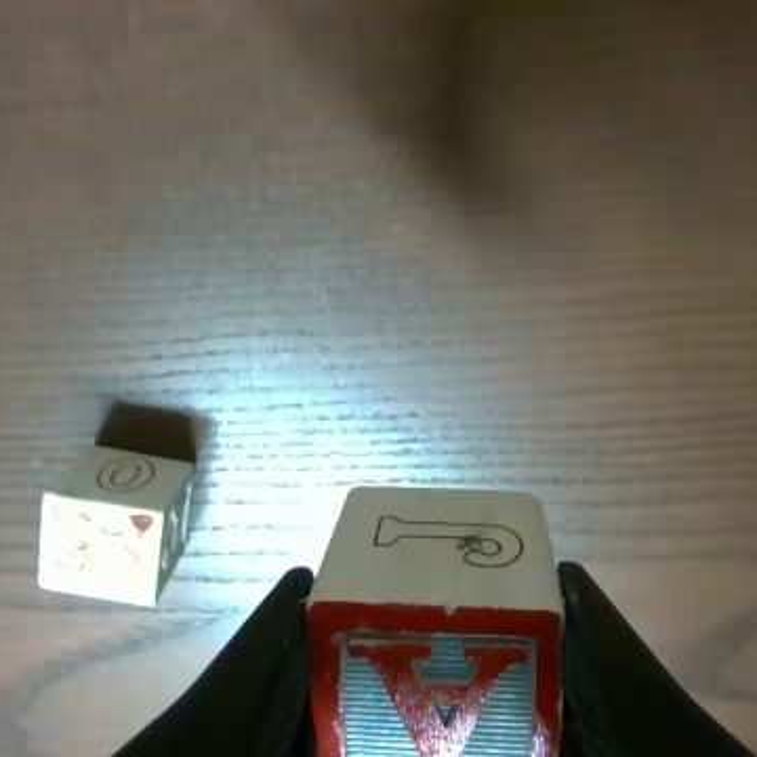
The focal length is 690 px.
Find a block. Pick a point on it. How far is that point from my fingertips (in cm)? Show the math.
Where the fingertips would meet: at (423, 626), depth ≈ 9.5 cm
Block: at (434, 612), depth ≈ 7.5 cm
Forward = object depth - fingertip depth = 7.5 - 9.5 = -2.0 cm
Right of the fingertips ≈ 0.1 cm
Down from the fingertips ≈ -0.9 cm
Total distance = √(forward² + right² + down²) = √((-2.0)² + 0.1² + (-0.9)²) = 2.2 cm
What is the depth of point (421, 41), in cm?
16.8
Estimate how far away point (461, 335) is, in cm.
19.1
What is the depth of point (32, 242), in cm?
18.0
